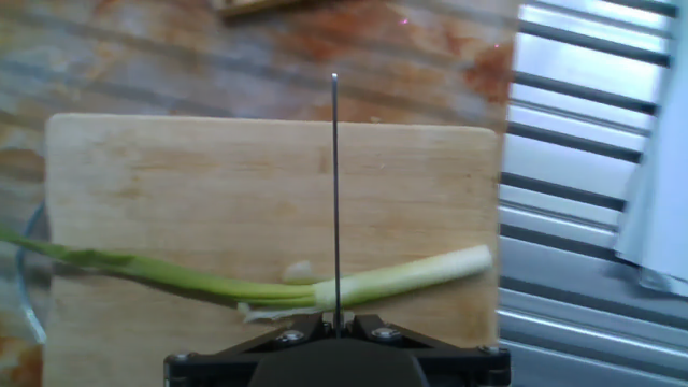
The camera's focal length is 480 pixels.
The distance from the camera to the surface at (112,103) comes out to 14.8 inches.
As the crow flies, the surface at (390,225) to the surface at (68,75) is 10.7 inches.
The z-distance from the camera to the surface at (68,75) is 14.7 inches.
The camera sees the surface at (601,40) at a depth of 15.2 inches.
The camera sees the surface at (515,123) at a depth of 15.1 inches.
